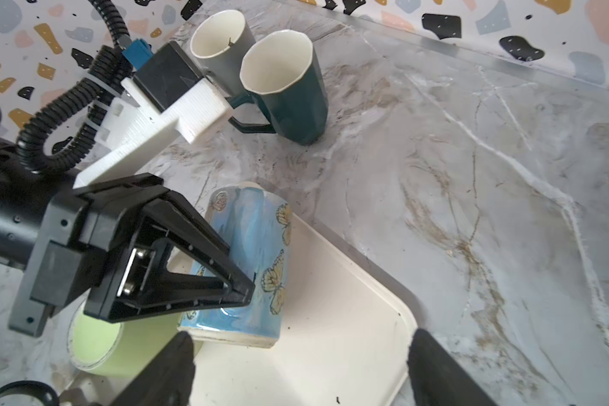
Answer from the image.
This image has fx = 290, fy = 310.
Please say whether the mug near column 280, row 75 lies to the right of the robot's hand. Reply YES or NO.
NO.
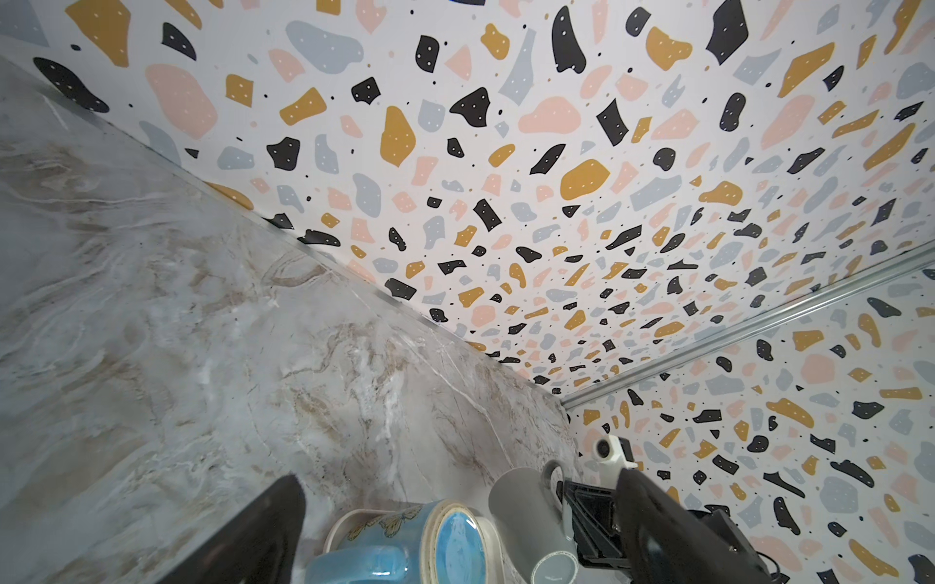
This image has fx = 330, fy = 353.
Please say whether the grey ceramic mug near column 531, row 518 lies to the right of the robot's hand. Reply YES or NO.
YES.
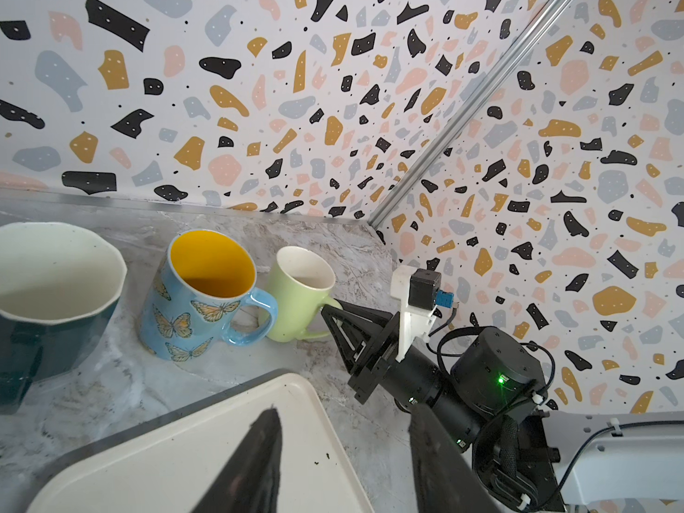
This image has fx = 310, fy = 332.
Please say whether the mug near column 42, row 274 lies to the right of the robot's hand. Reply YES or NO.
NO.
